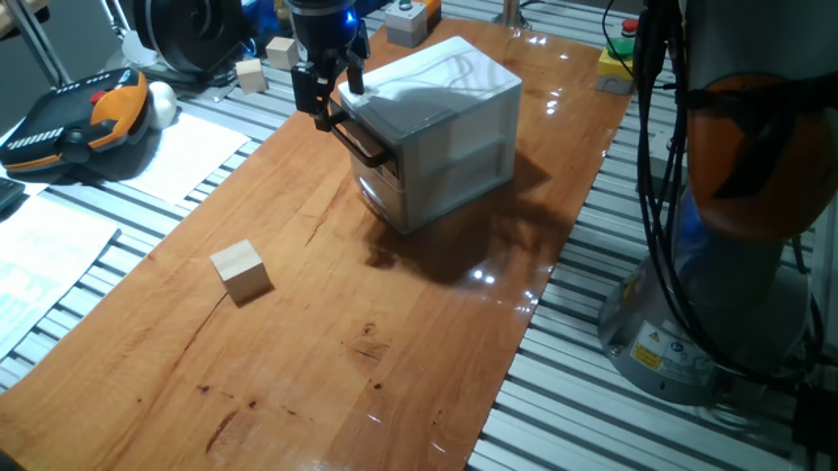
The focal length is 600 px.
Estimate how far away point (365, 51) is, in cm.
81.9
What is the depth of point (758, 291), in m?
0.65
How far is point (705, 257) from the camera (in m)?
0.66
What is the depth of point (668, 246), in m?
0.69
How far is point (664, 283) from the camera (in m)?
0.69
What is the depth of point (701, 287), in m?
0.66
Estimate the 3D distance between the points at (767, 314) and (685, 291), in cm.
9.0
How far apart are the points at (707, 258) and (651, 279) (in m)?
0.07
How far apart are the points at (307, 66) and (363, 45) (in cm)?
11.6
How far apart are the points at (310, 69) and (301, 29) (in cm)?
4.7
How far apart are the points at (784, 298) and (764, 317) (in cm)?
3.1
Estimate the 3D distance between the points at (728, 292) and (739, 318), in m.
0.03
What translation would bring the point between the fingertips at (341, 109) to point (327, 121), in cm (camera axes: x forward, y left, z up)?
-4.4, 1.1, -2.5
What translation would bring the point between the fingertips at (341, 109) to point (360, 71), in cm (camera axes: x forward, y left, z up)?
-0.4, -2.7, 5.1
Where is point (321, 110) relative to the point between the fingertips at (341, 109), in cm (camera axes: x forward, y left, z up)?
-6.4, 1.7, -1.5
